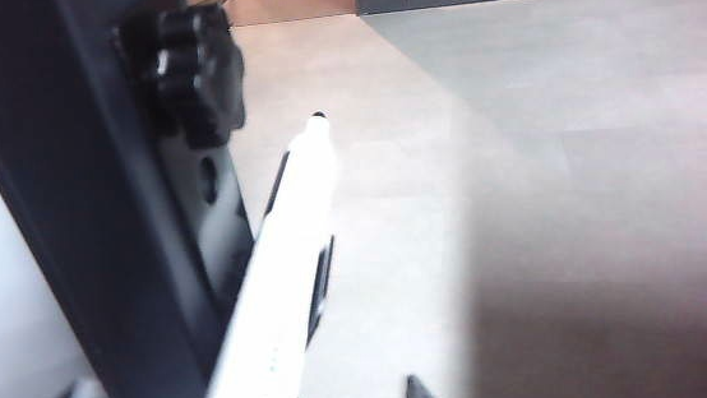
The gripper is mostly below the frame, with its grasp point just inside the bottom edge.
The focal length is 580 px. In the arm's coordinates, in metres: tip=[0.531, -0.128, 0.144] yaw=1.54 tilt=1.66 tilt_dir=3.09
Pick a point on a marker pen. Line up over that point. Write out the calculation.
Marker pen: at (275, 300)
Spot straight below the gripper: (251, 383)
Offset right in the picture ≈ 0.004 m
Offset up in the picture ≈ 0.013 m
Picture right, in the arm's axes = (cos(yaw), sin(yaw)) = (cos(1.54), sin(1.54)) = (0.031, 1.000)
Picture up, in the arm's axes = (-sin(yaw), cos(yaw)) = (-1.000, 0.031)
Move = offset right × picture right + offset up × picture up = 0.004 × (0.031, 1.000) + 0.013 × (-1.000, 0.031) = (-0.013, 0.004) m
Target = tip + move = (0.531, -0.128) + (-0.013, 0.004) = (0.518, -0.124) m
Distance to move = √((-0.013)² + 0.004²) = 0.014 m
Already lined up (within 0.02 m)? 0.014 < 0.02, so yes
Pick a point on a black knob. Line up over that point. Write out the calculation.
Black knob: at (198, 70)
Spot straight below the gripper: (251, 383)
Offset right in the picture ≈ 0.002 m
Offset up in the picture ≈ 0.013 m
Picture right, in the arm's axes = (cos(yaw), sin(yaw)) = (cos(1.54), sin(1.54)) = (0.031, 1.000)
Picture up, in the arm's axes = (-sin(yaw), cos(yaw)) = (-1.000, 0.031)
Move = offset right × picture right + offset up × picture up = 0.002 × (0.031, 1.000) + 0.013 × (-1.000, 0.031) = (-0.013, 0.002) m
Target = tip + move = (0.531, -0.128) + (-0.013, 0.002) = (0.518, -0.126) m
Distance to move = √((-0.013)² + 0.002²) = 0.013 m
Already lined up (within 0.02 m)? 0.013 < 0.02, so yes
